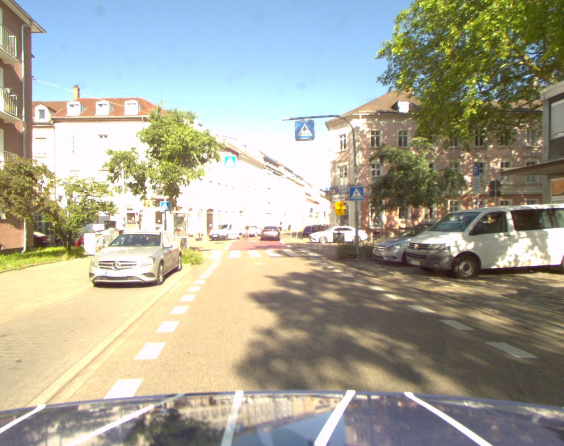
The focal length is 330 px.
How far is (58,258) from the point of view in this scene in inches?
515

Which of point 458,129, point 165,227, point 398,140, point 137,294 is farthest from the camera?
point 398,140

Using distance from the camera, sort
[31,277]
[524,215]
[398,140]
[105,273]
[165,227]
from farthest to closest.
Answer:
[398,140] > [165,227] > [524,215] > [31,277] > [105,273]

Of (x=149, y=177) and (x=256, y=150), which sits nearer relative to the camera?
(x=149, y=177)

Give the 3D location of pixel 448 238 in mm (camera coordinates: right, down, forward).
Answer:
(4383, 434, 9621)

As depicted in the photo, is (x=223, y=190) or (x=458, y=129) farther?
(x=223, y=190)

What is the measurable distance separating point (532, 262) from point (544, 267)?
7.04 feet

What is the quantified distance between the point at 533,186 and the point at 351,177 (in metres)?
17.8

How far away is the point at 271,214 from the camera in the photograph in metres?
64.6

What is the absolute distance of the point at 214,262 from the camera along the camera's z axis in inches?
583

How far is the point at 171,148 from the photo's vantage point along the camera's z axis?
11.6 metres

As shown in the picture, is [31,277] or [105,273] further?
[31,277]

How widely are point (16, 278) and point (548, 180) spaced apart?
70.2ft

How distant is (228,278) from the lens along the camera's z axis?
397 inches

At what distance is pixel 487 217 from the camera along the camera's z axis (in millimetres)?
10684

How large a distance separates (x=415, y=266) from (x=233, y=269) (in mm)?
6000

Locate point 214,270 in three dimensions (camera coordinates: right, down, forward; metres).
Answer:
(-2.63, 1.76, 12.00)

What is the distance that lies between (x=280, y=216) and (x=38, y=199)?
197ft

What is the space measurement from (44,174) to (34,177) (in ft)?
2.86

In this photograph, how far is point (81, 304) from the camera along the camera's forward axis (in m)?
6.57

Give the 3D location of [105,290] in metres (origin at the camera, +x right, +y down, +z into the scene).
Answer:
(-4.68, 1.75, 8.06)

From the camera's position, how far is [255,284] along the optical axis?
339 inches

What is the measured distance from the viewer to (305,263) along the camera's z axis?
13576 mm
